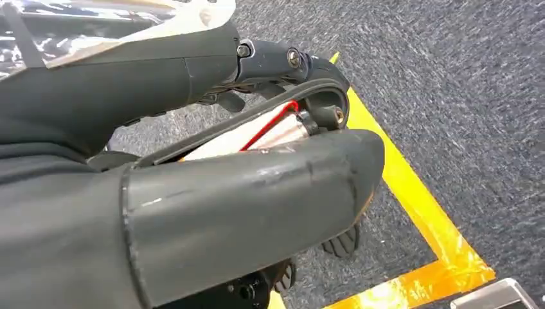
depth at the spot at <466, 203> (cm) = 50
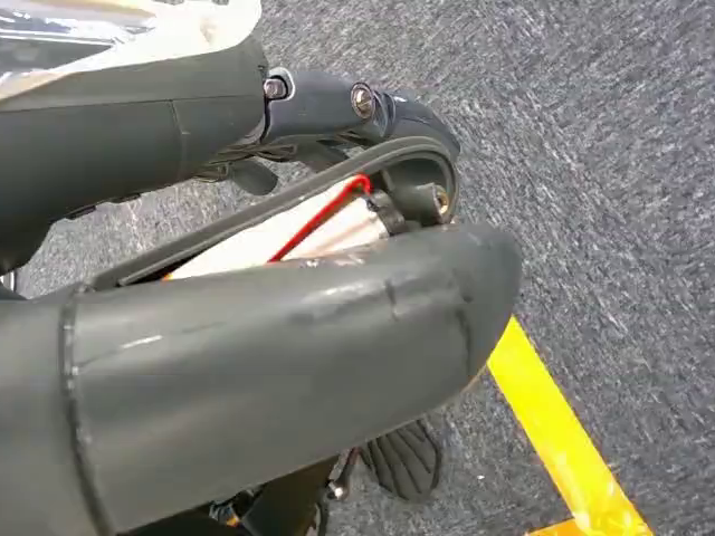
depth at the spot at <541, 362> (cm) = 57
